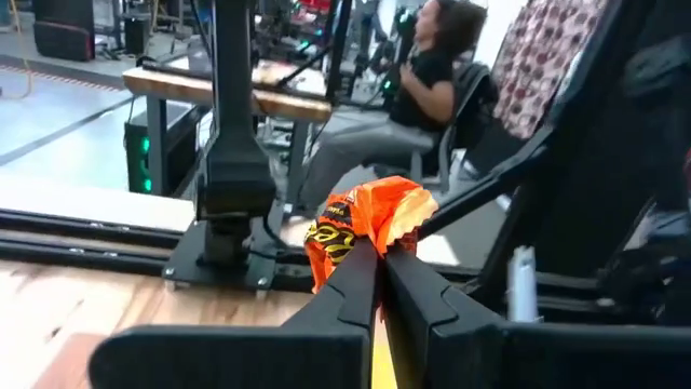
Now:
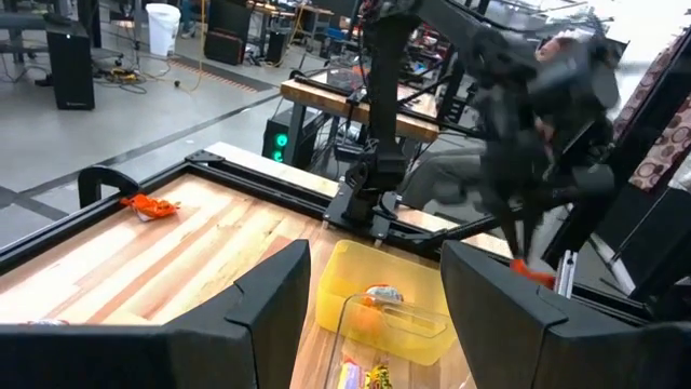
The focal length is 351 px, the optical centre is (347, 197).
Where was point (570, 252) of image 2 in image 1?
[522, 250]
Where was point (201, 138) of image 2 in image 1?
[43, 157]
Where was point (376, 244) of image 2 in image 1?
[258, 297]
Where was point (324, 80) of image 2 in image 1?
[185, 65]
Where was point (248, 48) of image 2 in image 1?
[99, 39]
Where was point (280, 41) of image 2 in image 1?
[139, 29]
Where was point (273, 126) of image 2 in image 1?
[133, 129]
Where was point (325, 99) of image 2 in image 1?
[186, 88]
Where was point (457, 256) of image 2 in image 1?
on the gripper
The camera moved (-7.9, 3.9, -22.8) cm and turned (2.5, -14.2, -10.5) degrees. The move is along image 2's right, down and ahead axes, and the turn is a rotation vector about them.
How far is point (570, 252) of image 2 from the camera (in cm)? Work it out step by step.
In image 1: (522, 250)
Lens distortion: small
Corrected for the turn = (522, 250) rotated by (-2.5, 14.2, 10.5) degrees = (633, 322)
Parallax in y = 322 - 252 = 70 px
Pixels from centre = 322 - 197 = 125 px
Depth = (focal length * move down - pixels from centre * move ahead) / parallax = (351 * 3.9 - 125 * (-22.8)) / 70 = (1368.9 - (-2850)) / 70 = 4218.9 / 70 = 60.3 cm
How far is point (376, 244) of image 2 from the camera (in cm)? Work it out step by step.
In image 1: (258, 297)
Lens distortion: small
Corrected for the turn = (258, 297) rotated by (-2.5, 14.2, 10.5) degrees = (328, 300)
Parallax in y = 300 - 244 = 56 px
Pixels from centre = 300 - 197 = 103 px
Depth = (focal length * move down - pixels from centre * move ahead) / parallax = (351 * 3.9 - 103 * (-22.8)) / 56 = (1368.9 - (-2348.4)) / 56 = 3717.3 / 56 = 66.4 cm
